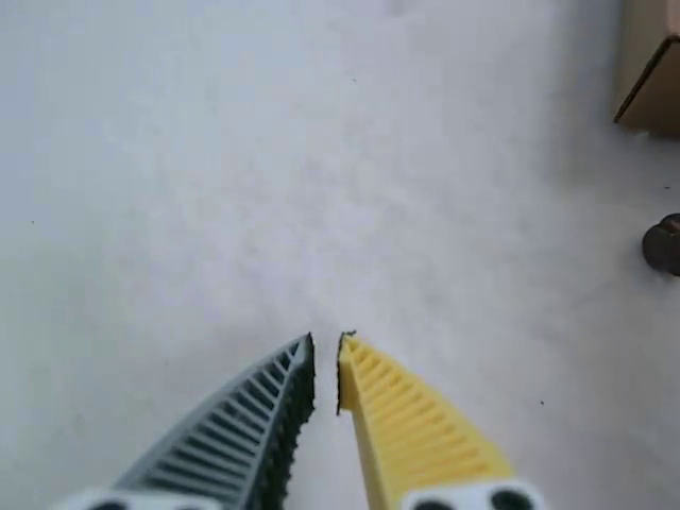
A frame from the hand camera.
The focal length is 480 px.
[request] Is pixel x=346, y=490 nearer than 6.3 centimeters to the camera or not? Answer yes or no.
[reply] no
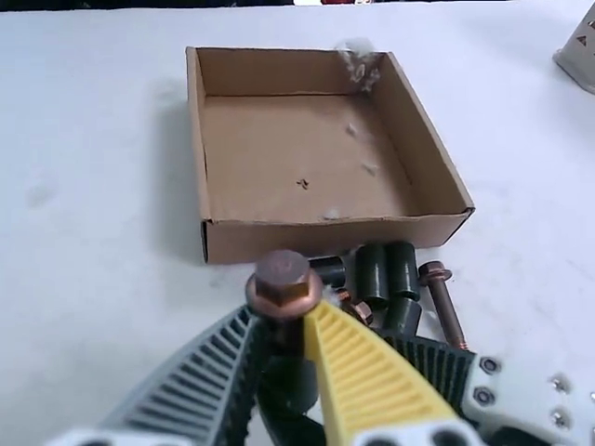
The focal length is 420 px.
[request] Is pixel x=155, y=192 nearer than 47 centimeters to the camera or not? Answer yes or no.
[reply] yes
